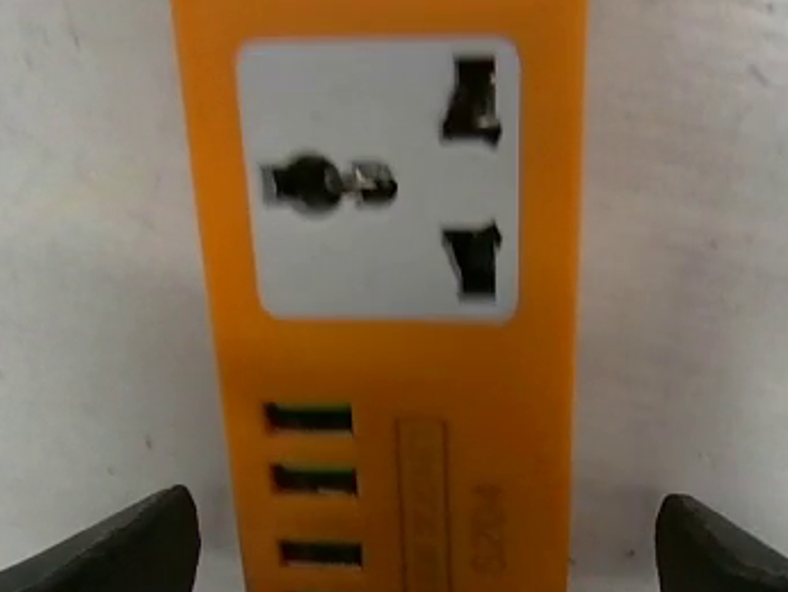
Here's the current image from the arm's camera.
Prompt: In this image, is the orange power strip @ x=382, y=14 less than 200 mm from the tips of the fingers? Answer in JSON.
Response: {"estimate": true}

